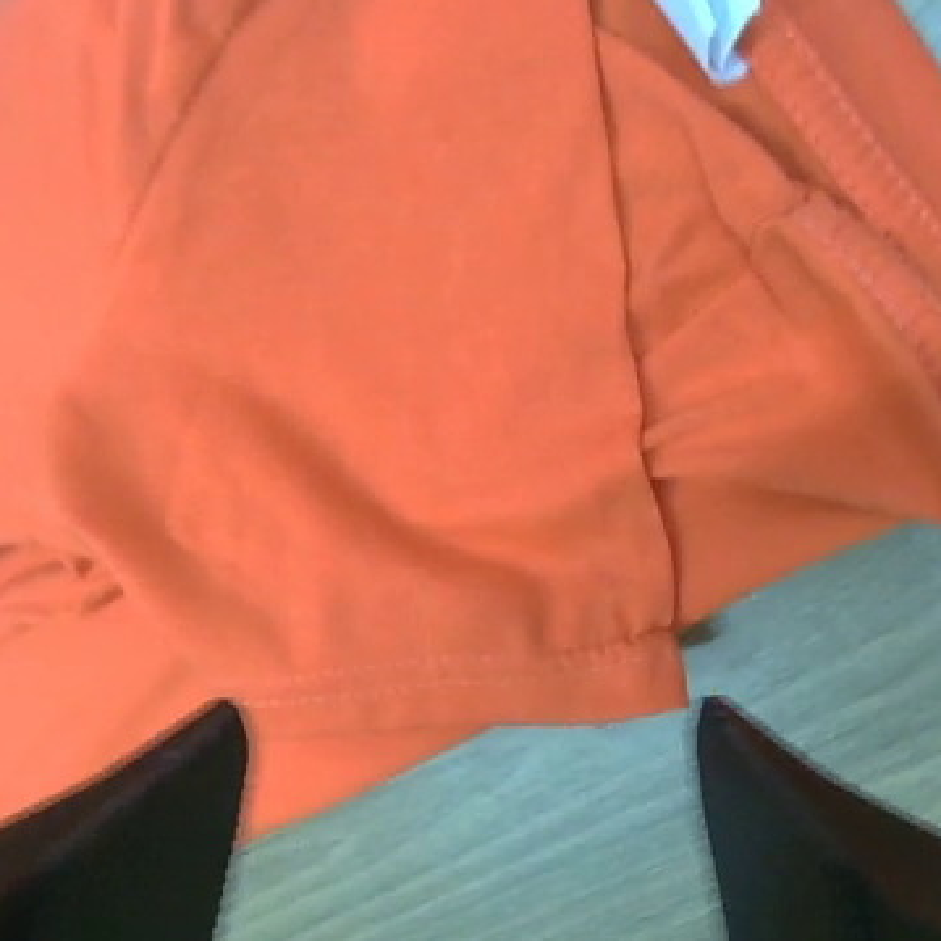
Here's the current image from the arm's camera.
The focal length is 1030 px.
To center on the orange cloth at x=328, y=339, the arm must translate left.
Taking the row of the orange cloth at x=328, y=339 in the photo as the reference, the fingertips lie below it.
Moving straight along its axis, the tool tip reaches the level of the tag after 117 mm.
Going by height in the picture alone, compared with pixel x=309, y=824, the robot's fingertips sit higher.
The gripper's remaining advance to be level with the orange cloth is 125 mm.
